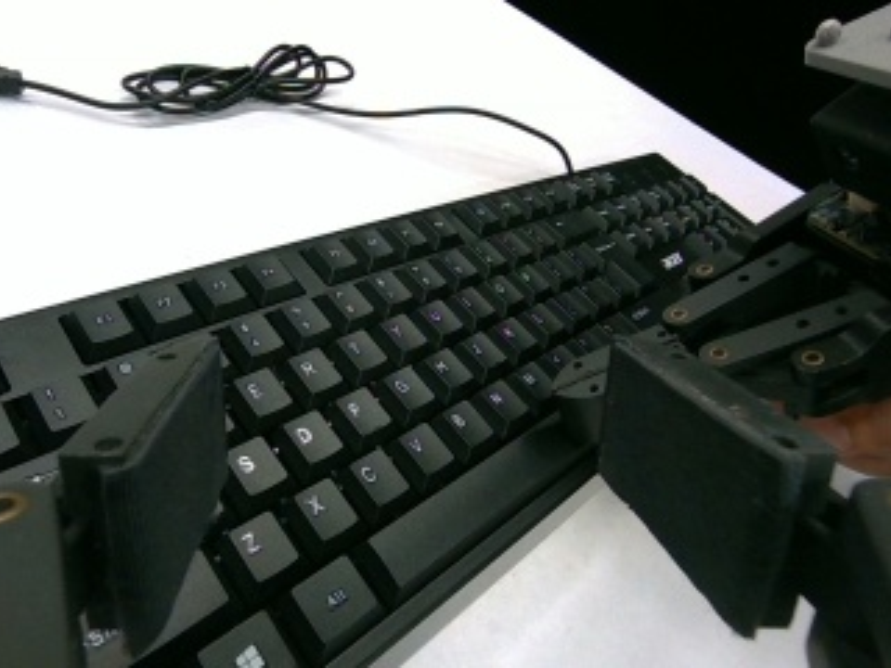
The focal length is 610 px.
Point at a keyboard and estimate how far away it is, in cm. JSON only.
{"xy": [402, 327], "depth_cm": 20.8}
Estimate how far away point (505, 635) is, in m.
0.168
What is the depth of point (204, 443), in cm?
9.1
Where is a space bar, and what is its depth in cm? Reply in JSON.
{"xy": [455, 519], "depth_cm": 16.7}
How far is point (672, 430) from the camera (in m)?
0.081
